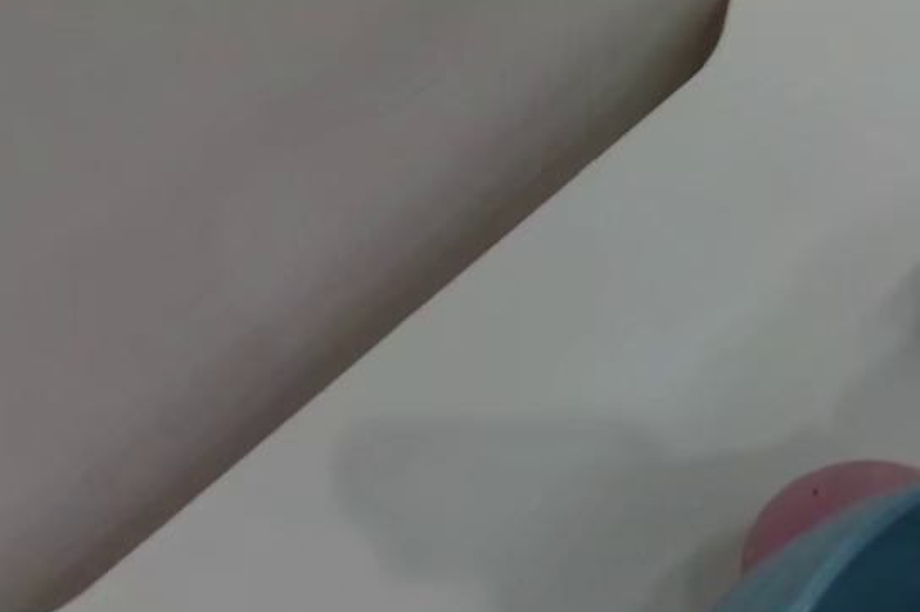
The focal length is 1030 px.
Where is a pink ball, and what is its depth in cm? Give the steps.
Pixel: (815, 496)
Opposite edges: (747, 538), (890, 461)
Apparent size = √((890 − 747)² + (538 − 461)²) = 162 px
Physical size ≈ 4.2 cm
Depth = focal length × physical size ÷ apparent size = 1030 × 4.2 ÷ 162 = 26.7 cm
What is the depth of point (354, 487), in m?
0.352
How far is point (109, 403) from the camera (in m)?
0.346
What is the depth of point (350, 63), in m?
0.315
